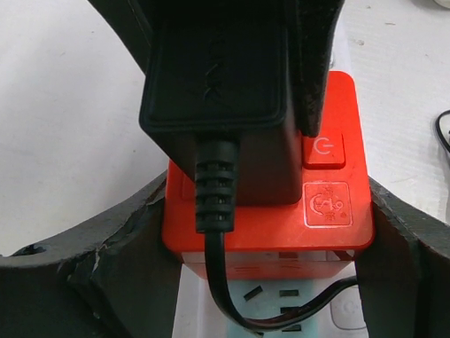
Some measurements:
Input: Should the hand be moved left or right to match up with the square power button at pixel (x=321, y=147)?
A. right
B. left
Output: A
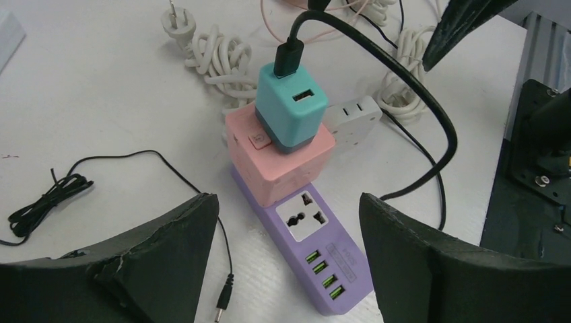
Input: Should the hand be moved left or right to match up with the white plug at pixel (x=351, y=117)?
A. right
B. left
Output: A
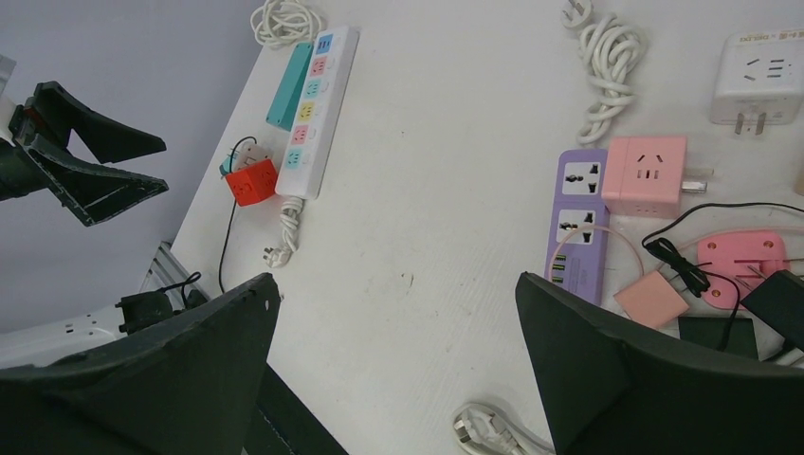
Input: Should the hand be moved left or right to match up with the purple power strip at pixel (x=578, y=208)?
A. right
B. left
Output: A
